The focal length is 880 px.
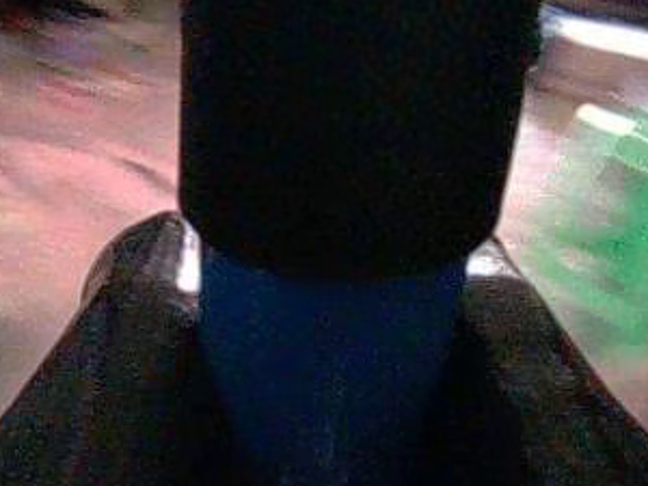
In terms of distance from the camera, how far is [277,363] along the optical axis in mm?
65

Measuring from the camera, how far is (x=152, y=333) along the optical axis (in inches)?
2.67

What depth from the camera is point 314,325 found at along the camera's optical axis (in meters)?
0.062

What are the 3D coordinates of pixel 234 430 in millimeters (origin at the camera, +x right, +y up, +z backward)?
(-7, -15, -69)

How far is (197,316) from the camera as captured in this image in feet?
0.229

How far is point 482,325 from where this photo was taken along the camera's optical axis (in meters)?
0.072

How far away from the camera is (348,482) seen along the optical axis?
71 mm

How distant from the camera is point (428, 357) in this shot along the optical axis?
6.9 cm

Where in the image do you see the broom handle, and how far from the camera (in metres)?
[307, 405], 0.066 metres

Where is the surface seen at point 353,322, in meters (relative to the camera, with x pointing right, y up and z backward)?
(0.002, -0.006, -0.063)

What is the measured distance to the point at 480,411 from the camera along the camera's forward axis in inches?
2.73
